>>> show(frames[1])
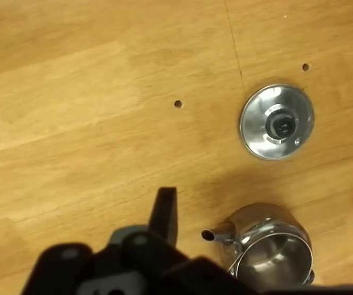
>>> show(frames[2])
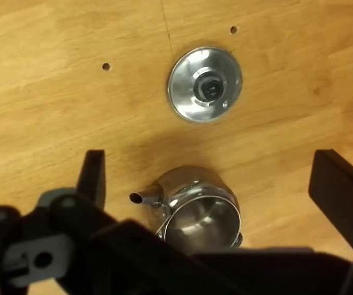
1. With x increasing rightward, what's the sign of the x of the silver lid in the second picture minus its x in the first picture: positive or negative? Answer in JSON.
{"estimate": "negative"}
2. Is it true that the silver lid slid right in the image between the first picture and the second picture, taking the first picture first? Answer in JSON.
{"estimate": "no"}
